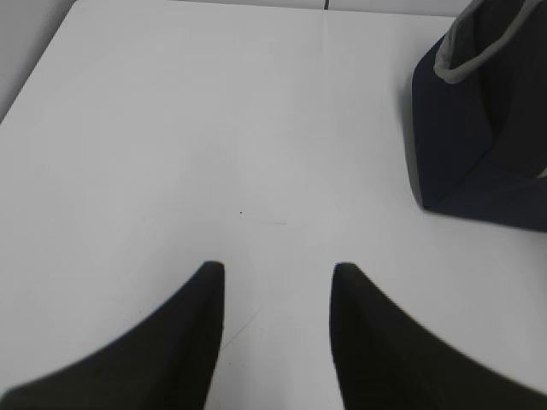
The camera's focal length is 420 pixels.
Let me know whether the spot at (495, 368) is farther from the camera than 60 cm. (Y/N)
N
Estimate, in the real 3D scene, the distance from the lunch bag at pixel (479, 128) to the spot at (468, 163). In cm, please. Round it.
3
